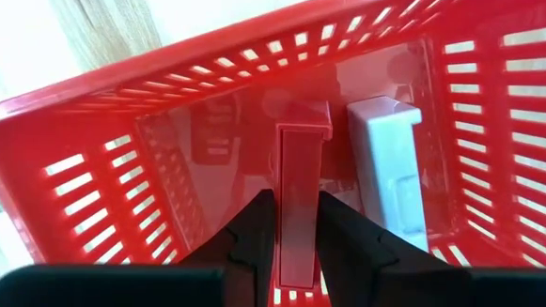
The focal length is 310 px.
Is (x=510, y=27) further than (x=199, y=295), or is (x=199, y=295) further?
(x=510, y=27)

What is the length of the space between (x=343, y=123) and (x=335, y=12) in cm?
6.5

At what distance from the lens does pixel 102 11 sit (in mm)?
121

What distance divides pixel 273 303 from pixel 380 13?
109mm

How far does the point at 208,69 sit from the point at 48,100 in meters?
0.040

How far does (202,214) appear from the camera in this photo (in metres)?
0.143

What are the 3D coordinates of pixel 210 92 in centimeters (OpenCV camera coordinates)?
(-2.6, -2.5, 12.3)

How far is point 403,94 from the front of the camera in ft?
0.398

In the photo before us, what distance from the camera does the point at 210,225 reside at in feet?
0.473

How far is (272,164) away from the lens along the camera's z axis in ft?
0.438

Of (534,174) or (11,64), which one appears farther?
(11,64)

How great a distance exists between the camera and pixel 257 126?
0.129 meters

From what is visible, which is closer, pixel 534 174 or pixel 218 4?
pixel 534 174

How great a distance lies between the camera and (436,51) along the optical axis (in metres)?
0.115

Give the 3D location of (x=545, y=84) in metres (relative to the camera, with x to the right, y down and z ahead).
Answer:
(0.071, -0.018, 0.081)

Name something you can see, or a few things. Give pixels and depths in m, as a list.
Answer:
- red basket [77,168]: 0.103 m
- red bar [300,206]: 0.090 m

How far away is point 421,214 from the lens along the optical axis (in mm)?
102
